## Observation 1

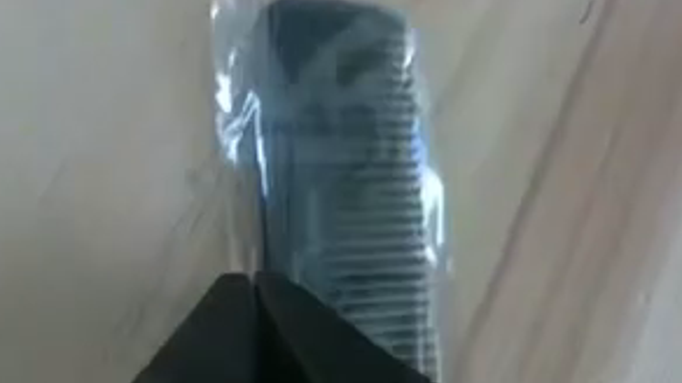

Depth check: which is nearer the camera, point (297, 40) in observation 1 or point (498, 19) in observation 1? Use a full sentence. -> Between point (297, 40) in observation 1 and point (498, 19) in observation 1, the one closer to the camera is point (297, 40) in observation 1.
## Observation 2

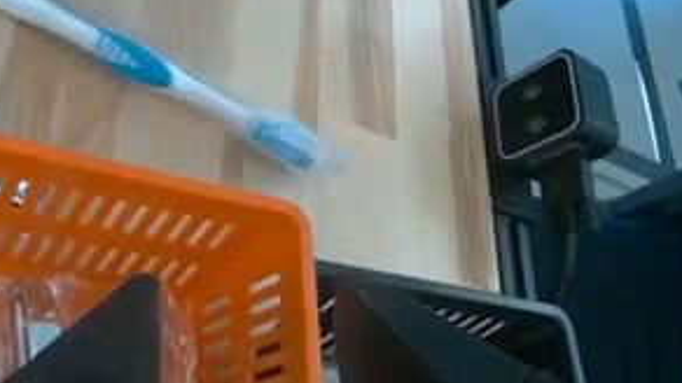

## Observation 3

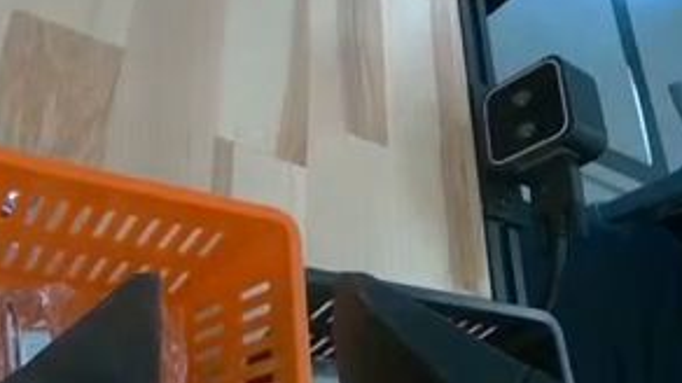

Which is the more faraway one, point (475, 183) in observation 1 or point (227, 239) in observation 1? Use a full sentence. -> Checking point (475, 183) in observation 1 against point (227, 239) in observation 1, the farther from the camera turns out to be point (475, 183) in observation 1.
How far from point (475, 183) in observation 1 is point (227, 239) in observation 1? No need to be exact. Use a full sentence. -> As the crow flies, point (227, 239) in observation 1 to point (475, 183) in observation 1 is 5cm.
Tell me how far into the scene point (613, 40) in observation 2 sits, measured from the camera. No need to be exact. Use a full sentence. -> The z-distance from the camera to point (613, 40) in observation 2 is 260cm.
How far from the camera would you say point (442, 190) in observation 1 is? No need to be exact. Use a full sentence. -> Measured from the camera, point (442, 190) in observation 1 is 14cm away.
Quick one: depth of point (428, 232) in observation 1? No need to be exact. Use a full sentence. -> Looking through the camera, point (428, 232) in observation 1 is about 14cm away.
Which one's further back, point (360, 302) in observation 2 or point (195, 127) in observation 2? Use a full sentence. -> Between point (360, 302) in observation 2 and point (195, 127) in observation 2, the greater distance from the camera belongs to point (195, 127) in observation 2.
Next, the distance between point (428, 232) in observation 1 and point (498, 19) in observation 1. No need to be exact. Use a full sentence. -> In the real scene, point (428, 232) in observation 1 and point (498, 19) in observation 1 are separated by 5cm, point to point.
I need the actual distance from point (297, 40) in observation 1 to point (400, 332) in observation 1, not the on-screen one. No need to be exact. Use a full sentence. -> Between point (297, 40) in observation 1 and point (400, 332) in observation 1, the distance is 5cm.
